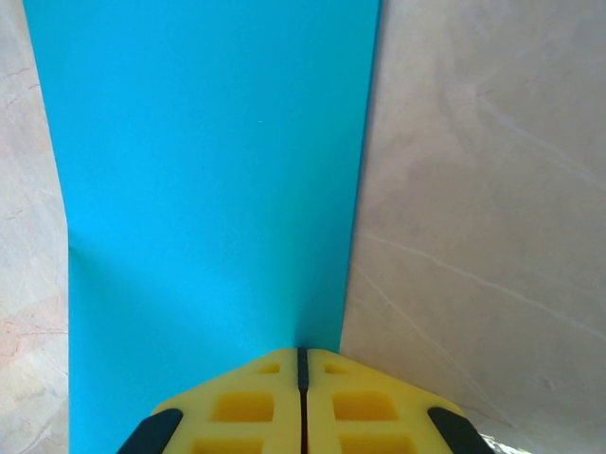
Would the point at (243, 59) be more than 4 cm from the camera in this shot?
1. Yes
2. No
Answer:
1
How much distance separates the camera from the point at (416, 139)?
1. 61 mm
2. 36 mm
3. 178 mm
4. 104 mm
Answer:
1
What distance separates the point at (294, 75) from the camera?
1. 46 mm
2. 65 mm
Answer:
2
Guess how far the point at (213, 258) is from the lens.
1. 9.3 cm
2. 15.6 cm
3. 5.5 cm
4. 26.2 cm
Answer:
1
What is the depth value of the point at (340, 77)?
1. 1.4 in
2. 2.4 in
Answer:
2
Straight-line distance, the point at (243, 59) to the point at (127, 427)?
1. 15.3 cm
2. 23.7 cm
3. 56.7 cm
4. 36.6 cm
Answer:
1
